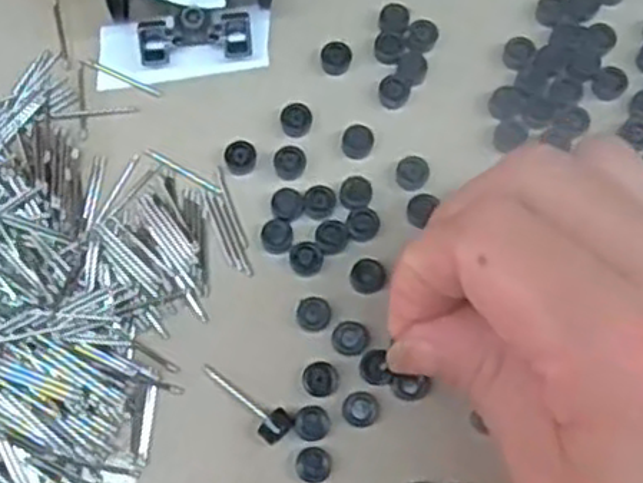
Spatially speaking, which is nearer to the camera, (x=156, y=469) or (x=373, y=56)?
(x=156, y=469)

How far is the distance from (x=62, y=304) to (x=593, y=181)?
13.7cm

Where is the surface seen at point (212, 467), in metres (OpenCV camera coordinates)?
(-0.029, 0.058, 0.241)

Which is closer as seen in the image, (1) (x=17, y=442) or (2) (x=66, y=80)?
(1) (x=17, y=442)

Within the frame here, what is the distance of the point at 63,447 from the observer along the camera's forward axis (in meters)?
0.238

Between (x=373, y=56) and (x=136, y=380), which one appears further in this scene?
(x=373, y=56)

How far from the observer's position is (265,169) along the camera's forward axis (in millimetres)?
262

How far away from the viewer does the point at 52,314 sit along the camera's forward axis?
24.2 centimetres

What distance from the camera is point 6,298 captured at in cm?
24.2

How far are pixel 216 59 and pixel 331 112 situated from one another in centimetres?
3.7

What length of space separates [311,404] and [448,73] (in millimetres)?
103

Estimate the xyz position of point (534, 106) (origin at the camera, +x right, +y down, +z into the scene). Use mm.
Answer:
(60, -39, 266)

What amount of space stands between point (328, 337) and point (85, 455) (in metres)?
0.070

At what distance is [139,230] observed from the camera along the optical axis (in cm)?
25.3

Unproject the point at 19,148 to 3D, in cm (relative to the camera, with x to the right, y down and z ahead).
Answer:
(-8.7, -2.7, 25.5)

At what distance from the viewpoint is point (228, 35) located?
0.263 m

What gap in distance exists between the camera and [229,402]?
244 millimetres

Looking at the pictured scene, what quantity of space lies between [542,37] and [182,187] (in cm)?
11.4

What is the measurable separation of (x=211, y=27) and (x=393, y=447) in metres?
0.126

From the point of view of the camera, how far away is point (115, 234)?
0.252m

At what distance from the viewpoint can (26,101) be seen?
0.260m
